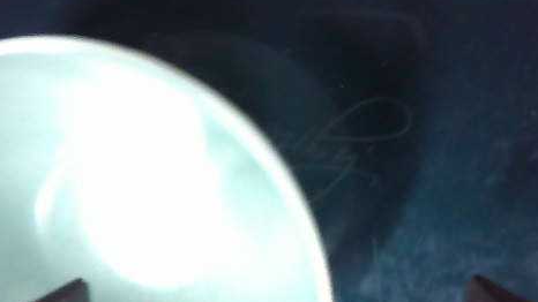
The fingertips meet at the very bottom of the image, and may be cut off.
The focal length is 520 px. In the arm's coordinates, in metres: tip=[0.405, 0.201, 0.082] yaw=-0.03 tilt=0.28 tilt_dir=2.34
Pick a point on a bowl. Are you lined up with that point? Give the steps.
Bowl: pixel (73, 241)
Going straight down, the gripper lands at: (301, 250)
Gap right in the picture: about -0.078 m
Gap up in the picture: about -0.005 m
Picture right, in the arm's axes = (cos(yaw), sin(yaw)) = (cos(-0.03), sin(-0.03)) = (1.000, -0.030)
Picture up, in the arm's axes = (-sin(yaw), cos(yaw)) = (0.030, 1.000)
Move = gap right * picture right + gap up * picture up = -0.078 * (1.000, -0.030) + (-0.005) * (0.030, 1.000) = (-0.078, -0.003) m
Goal = tip + move = (0.405, 0.201) + (-0.078, -0.003) = (0.327, 0.198) m
Distance to move = sqrt((-0.078)^2 + (-0.003)^2) = 0.078 m
Lined up (within 0.02 m)? 0.078 >= 0.02, so no
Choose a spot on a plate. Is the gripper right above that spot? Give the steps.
Plate: pixel (164, 274)
Going straight down, the gripper lands at: (301, 250)
Gap right in the picture: about -0.049 m
Gap up in the picture: about -0.016 m
Picture right, in the arm's axes = (cos(yaw), sin(yaw)) = (cos(-0.03), sin(-0.03)) = (1.000, -0.030)
Picture up, in the arm's axes = (-sin(yaw), cos(yaw)) = (0.030, 1.000)
Move = gap right * picture right + gap up * picture up = -0.049 * (1.000, -0.030) + (-0.016) * (0.030, 1.000) = (-0.049, -0.015) m
Goal = tip + move = (0.405, 0.201) + (-0.049, -0.015) = (0.356, 0.186) m
Distance to move = sqrt((-0.049)^2 + (-0.015)^2) = 0.051 m
Lined up (within 0.02 m)? 0.051 >= 0.02, so no
